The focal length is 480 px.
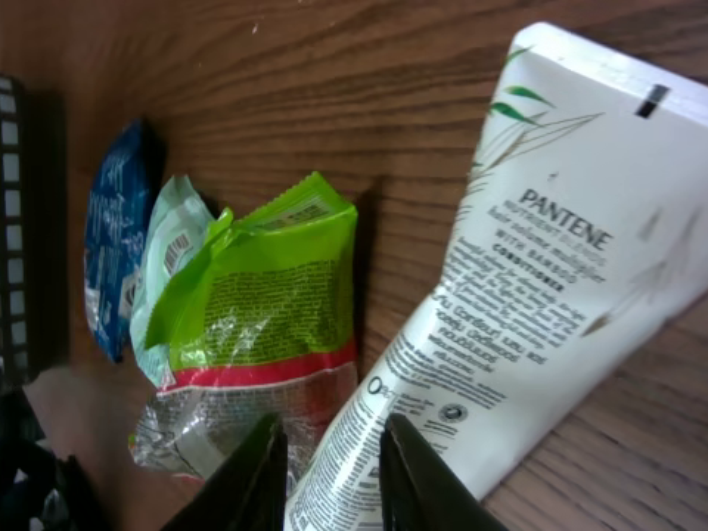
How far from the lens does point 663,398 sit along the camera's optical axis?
0.441 ft

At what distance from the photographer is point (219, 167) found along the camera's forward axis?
0.934 ft

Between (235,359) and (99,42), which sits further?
(99,42)

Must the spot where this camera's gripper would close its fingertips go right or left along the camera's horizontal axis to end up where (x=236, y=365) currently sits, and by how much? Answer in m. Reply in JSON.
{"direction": "left", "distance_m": 0.042}

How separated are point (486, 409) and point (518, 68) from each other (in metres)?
0.092

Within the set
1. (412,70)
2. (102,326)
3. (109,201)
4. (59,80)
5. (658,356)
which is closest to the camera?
(658,356)

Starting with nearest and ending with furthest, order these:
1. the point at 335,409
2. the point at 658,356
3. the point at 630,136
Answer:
the point at 630,136, the point at 658,356, the point at 335,409

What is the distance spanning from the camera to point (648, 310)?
0.385 feet

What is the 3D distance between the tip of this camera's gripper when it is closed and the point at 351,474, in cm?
5.7

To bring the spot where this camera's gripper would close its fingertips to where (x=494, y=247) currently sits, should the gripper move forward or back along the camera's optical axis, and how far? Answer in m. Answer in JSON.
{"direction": "forward", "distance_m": 0.028}

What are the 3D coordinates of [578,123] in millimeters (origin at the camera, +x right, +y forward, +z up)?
(55, 118, 35)

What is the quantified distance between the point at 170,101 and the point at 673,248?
1.010 ft

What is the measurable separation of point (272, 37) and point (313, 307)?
0.143m

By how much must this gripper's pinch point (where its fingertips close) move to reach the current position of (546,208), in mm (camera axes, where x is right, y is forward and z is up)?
(52, 26, 48)

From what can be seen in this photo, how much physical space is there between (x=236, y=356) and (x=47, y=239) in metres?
0.441

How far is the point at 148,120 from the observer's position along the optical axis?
1.140 feet

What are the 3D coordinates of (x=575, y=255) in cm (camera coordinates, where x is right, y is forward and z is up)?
(5.3, 11.8, 0.2)

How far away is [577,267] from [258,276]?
0.394 ft

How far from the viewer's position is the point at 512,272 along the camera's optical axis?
0.123m

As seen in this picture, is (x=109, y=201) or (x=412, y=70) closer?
(x=412, y=70)

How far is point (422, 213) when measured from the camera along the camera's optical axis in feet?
0.606

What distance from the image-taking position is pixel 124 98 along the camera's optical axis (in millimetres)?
375

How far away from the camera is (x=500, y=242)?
0.123 meters

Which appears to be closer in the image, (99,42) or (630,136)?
(630,136)

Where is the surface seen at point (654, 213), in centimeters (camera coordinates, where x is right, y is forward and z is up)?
(6.8, 11.1, 1.2)

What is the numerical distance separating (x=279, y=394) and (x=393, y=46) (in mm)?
146

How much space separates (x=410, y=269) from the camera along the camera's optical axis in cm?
19.1
